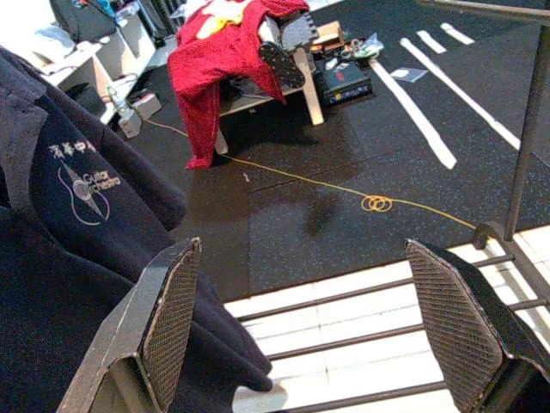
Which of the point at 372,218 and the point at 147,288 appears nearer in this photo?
the point at 147,288

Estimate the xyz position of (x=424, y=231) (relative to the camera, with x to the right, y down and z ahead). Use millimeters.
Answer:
(418, 75, 974)

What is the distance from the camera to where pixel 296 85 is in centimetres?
115.3

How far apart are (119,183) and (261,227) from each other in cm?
78.3

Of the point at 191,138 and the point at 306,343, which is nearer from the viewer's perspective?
the point at 306,343

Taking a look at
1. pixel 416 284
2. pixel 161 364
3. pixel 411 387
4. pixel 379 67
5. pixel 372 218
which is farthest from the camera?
pixel 379 67

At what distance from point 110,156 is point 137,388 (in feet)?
1.44

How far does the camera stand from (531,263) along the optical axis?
71.8 cm

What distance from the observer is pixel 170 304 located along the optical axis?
8.4 cm

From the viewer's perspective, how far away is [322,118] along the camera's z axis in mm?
1537

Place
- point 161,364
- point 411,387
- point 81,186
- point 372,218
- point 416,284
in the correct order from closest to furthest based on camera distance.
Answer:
point 161,364 → point 416,284 → point 81,186 → point 411,387 → point 372,218

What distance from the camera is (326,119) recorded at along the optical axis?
153.4cm

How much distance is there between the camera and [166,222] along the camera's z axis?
54.0 centimetres

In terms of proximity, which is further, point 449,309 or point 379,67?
point 379,67

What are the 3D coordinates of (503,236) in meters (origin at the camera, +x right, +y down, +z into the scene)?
(0.509, 0.072, 0.780)

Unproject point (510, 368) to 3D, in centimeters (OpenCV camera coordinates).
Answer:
(4.5, 3.1, 6.7)

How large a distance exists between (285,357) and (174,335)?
32.37 inches

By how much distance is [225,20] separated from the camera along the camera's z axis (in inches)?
51.13

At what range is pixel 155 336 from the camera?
0.245 feet

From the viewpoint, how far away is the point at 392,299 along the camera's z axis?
2.845ft

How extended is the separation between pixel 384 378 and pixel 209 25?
1.29 m

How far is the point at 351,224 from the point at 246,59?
0.64 m

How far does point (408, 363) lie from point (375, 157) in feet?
2.36
